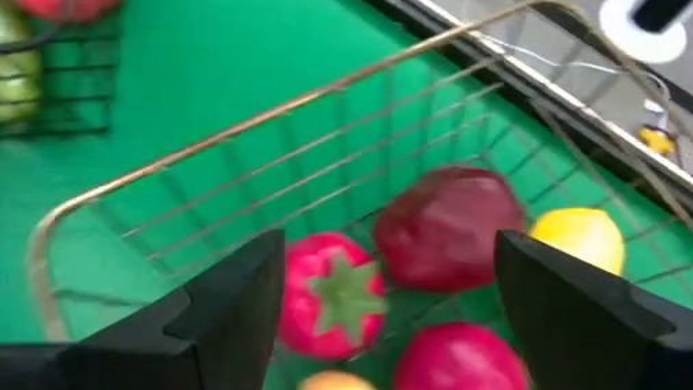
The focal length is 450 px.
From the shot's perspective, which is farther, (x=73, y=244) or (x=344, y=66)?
(x=344, y=66)

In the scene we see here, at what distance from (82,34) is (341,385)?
33.4cm

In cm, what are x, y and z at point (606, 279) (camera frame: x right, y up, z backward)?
(4.5, -1.5, -7.6)

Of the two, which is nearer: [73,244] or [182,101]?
[73,244]

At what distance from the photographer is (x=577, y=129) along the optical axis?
1.091 ft

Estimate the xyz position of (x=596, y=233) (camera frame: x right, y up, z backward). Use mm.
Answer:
(139, -21, -244)

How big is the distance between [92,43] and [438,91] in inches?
11.06

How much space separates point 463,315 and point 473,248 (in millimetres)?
76

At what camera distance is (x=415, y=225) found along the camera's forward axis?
247 mm

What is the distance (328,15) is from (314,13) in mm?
12

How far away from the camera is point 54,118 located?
0.329 metres

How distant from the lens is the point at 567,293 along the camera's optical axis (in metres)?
0.076

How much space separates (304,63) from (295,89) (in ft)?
0.086

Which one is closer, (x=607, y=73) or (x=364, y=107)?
(x=364, y=107)

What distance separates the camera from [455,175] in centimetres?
25.1

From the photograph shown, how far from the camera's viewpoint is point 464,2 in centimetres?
154.6

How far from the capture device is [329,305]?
0.226 m

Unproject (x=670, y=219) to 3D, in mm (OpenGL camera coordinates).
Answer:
(244, -19, -326)

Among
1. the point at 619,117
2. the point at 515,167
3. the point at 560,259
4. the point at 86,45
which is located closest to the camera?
the point at 560,259

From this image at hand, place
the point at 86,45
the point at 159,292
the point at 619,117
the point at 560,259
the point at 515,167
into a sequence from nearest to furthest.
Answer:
the point at 560,259, the point at 159,292, the point at 515,167, the point at 86,45, the point at 619,117

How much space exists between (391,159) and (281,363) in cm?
16.0

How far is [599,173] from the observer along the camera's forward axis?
1.113 feet

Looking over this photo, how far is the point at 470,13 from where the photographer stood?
1.523 m
